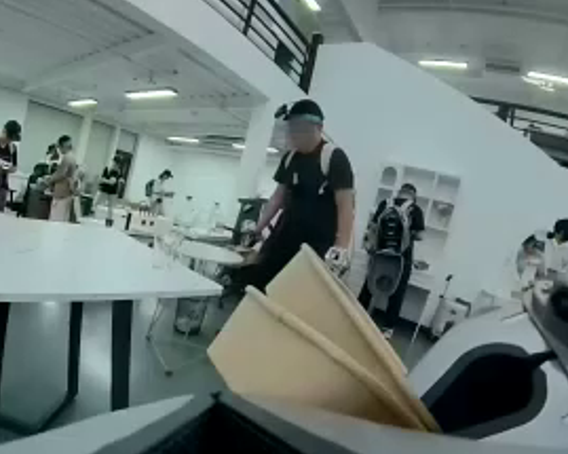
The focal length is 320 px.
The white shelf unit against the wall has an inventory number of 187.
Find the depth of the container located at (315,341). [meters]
0.14
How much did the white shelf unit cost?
I can't tell the shelf unit's price from the photo.
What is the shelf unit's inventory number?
It is 187.
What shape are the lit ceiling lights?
The ceiling lights are long and rectangular.
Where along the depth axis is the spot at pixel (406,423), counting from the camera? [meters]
0.13
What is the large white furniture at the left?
Table
